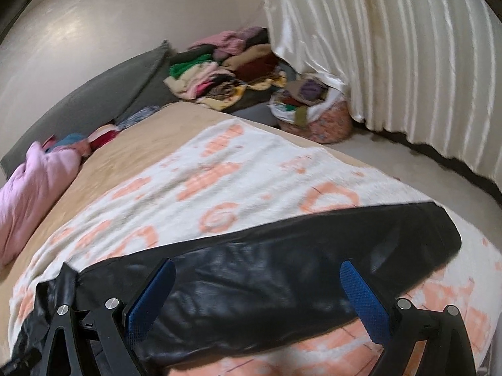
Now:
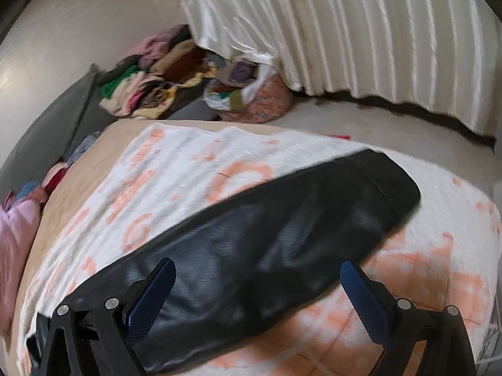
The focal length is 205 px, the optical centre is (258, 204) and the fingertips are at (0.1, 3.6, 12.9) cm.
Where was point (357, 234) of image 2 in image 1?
[419, 263]
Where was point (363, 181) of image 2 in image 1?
[429, 225]
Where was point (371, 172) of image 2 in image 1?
[435, 220]
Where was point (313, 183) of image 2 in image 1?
[397, 219]
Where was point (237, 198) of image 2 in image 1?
[336, 215]
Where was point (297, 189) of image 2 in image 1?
[385, 220]
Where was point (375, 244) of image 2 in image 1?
[426, 274]
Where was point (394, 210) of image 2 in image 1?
[443, 252]
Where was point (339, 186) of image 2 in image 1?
[414, 225]
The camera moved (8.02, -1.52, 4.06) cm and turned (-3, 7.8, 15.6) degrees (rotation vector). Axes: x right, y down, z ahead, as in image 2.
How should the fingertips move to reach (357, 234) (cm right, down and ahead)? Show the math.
In image 1: (419, 263)
Lens distortion: too large to triangulate
Depth by eye ≈ 14.3 cm
Right of the camera ≈ 7.7 cm
Down from the camera ≈ 2.3 cm
From the fingertips = (right, down, depth) − fingertips = (7.7, 2.3, 14.3) − (0.1, 3.6, 12.9) = (7.6, -1.3, 1.4) cm
Between the fingers? no
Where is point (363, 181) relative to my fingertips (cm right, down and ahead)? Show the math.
In image 1: (429, 225)
Lens distortion: too large to triangulate
Depth by eye ≈ 15.5 cm
Right of the camera ≈ 8.8 cm
Down from the camera ≈ -1.9 cm
From the fingertips = (right, down, depth) − fingertips = (8.8, -1.9, 15.5) − (0.1, 3.6, 12.9) = (8.7, -5.5, 2.6) cm
Between the fingers? no
